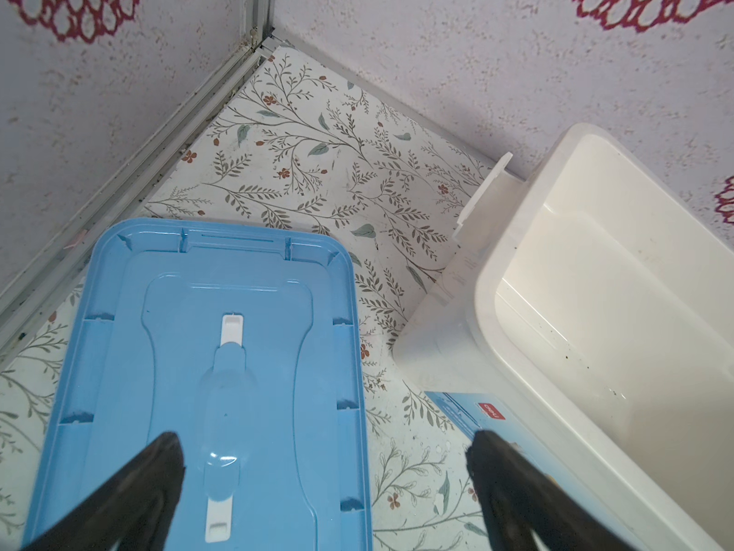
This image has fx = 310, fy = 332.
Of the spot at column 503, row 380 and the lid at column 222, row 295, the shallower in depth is the spot at column 503, row 380.
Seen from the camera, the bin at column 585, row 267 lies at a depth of 0.36 metres.
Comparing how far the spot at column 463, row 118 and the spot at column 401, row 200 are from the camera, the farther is the spot at column 463, row 118.
